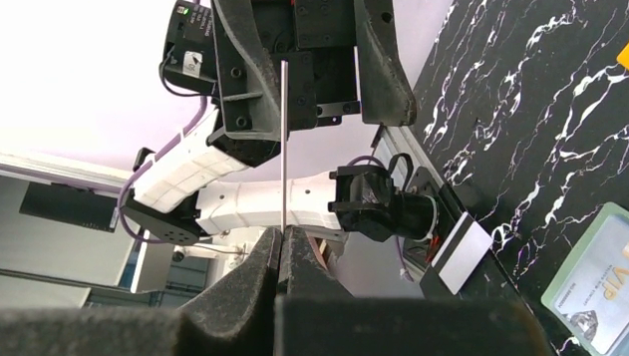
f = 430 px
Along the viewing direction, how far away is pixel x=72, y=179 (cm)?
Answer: 81.5 centimetres
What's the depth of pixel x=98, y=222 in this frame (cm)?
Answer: 99.3 centimetres
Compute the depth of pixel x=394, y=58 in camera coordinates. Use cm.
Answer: 23.7 centimetres
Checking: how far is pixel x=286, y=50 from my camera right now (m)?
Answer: 0.279 metres
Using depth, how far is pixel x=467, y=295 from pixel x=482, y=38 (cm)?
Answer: 34.0 centimetres
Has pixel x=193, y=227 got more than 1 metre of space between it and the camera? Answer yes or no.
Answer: No
